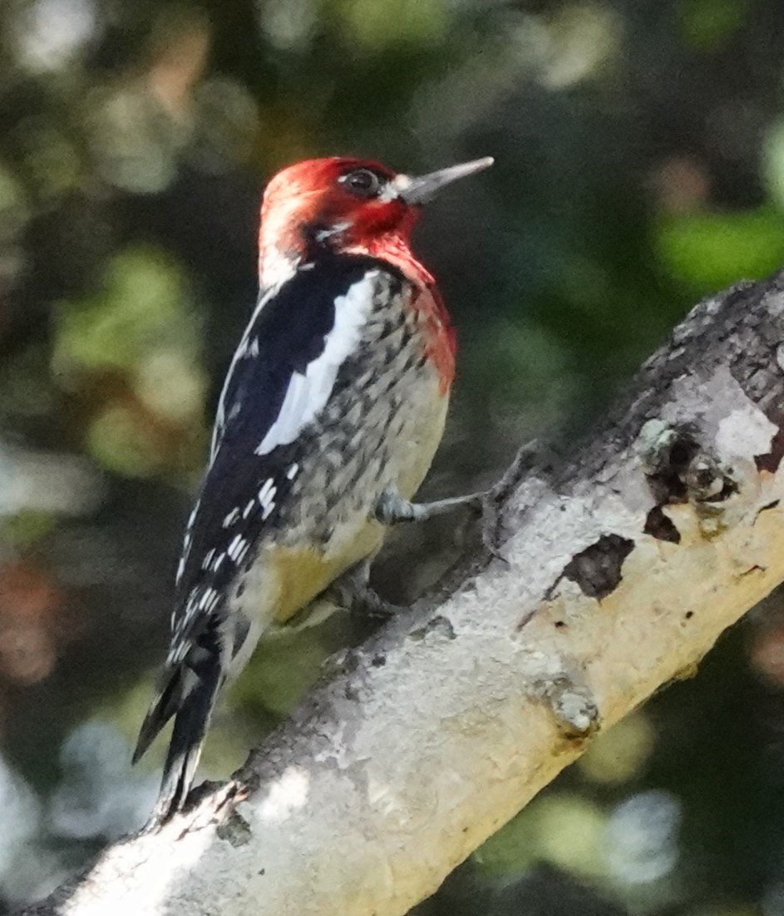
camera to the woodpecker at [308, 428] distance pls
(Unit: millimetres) I'd estimate 566 mm.
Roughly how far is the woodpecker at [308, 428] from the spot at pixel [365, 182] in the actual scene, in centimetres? Close to 8.6 cm.
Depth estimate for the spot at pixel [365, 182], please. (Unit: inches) It's about 24.1 in away.
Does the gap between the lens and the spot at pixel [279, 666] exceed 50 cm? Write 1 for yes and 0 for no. 1
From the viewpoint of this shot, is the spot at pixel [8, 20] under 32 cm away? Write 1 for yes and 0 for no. 0
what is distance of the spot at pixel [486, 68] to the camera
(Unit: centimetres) It's 67.8 cm away.
